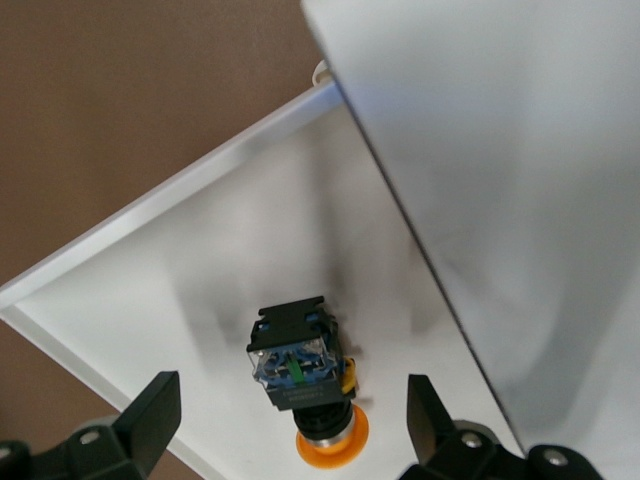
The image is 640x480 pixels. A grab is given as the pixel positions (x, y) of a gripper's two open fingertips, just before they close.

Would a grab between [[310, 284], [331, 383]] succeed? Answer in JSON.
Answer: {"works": true}

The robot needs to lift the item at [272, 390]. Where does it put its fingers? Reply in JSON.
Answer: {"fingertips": [[242, 352], [363, 332]]}

